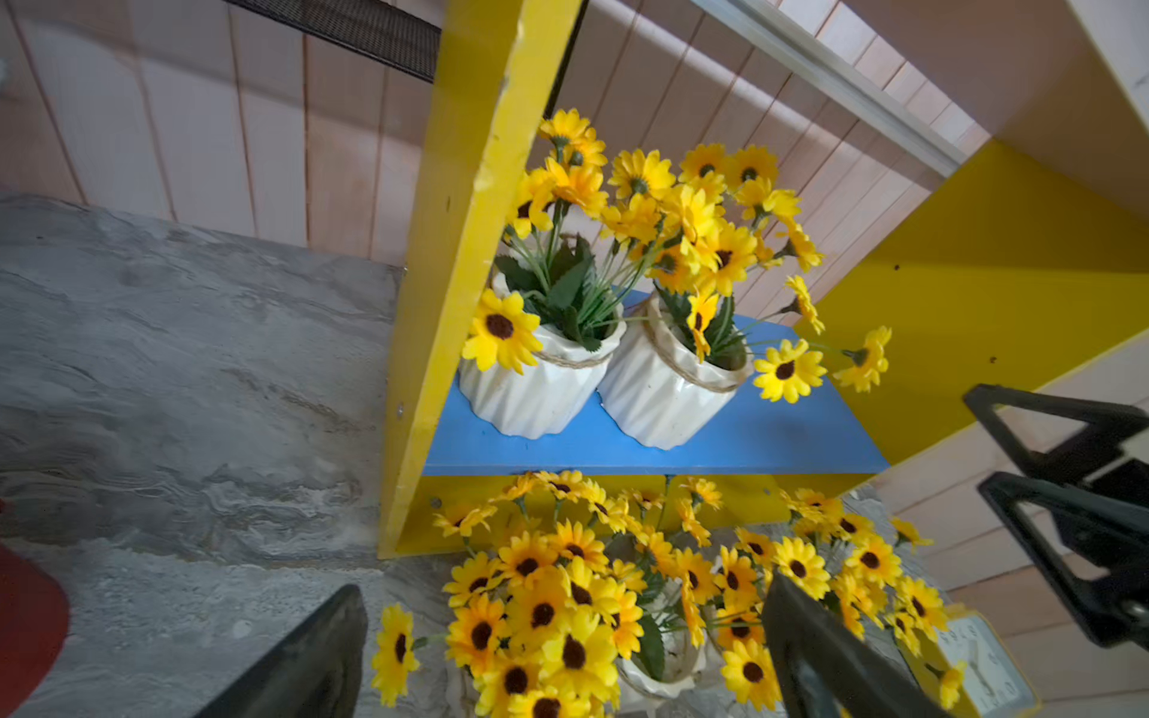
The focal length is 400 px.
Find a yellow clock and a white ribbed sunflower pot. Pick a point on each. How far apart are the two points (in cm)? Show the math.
Yellow clock: pixel (999, 694), depth ≈ 45.3 cm
White ribbed sunflower pot: pixel (532, 402), depth ≈ 23.4 cm
Difference across the image ≈ 60.7 cm
Depth difference = 45.3 - 23.4 = 21.9 cm
Distance = √(difference across the image² + depth difference²) = √(60.7² + 21.9²) = 64.5 cm
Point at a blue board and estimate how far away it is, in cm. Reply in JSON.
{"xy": [808, 437], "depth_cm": 39.9}
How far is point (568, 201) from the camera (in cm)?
20.8
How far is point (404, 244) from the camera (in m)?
0.50
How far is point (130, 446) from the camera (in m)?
0.29
